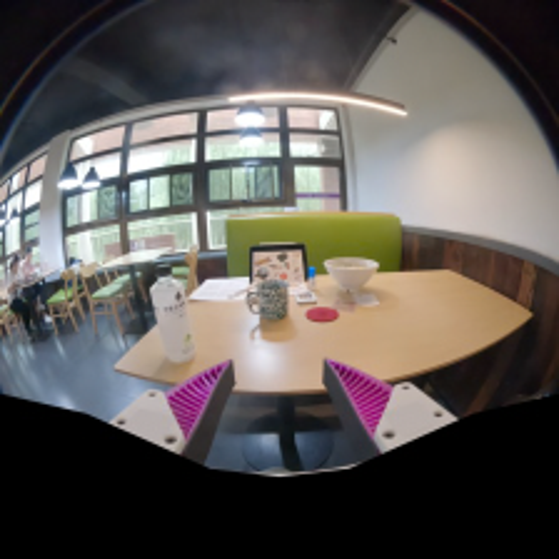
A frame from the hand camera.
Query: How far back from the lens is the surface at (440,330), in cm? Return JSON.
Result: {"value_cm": 43.2}
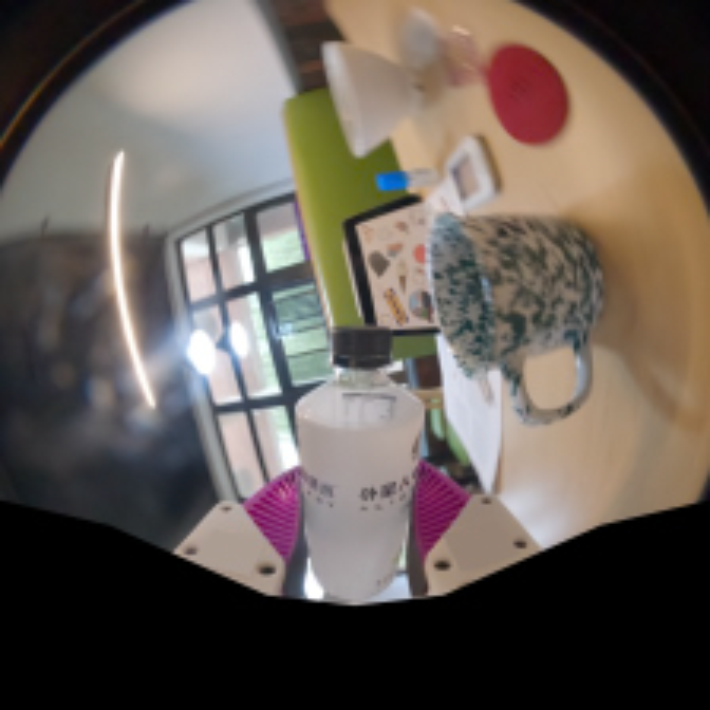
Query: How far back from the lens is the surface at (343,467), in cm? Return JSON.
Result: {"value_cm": 9.6}
